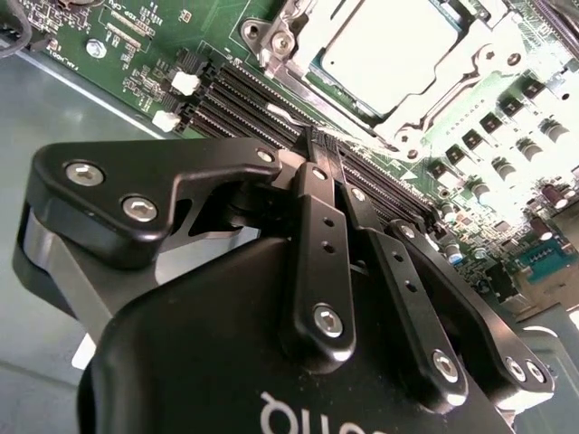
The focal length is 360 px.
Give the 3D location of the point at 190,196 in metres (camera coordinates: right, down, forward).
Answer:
(-0.026, -0.005, 0.095)

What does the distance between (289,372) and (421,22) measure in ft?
0.452

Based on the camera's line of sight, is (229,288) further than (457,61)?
No

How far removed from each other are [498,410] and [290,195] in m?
0.080

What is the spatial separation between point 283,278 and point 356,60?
0.351ft

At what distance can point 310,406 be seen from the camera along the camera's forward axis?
0.060m

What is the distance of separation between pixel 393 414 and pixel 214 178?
0.070 meters

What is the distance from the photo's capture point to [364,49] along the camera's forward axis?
0.145 meters

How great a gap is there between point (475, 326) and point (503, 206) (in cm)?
12.7

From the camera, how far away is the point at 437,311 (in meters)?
0.110

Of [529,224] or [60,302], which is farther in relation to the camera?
[529,224]

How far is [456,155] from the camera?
0.178m

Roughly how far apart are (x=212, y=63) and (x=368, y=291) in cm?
11.1

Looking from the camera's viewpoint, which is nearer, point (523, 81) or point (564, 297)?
point (523, 81)

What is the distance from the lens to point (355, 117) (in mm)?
168

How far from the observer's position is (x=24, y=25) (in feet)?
0.465

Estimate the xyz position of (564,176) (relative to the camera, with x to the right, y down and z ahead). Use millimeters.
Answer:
(145, -20, 186)

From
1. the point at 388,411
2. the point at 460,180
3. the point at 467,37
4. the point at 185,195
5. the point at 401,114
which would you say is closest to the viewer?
the point at 388,411

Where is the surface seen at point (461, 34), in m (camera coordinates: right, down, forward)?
(0.069, -0.072, 0.141)

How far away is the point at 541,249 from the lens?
0.699ft

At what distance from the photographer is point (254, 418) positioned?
55mm

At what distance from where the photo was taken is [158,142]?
0.312ft

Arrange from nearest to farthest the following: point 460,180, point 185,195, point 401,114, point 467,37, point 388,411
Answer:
point 388,411 → point 185,195 → point 467,37 → point 401,114 → point 460,180
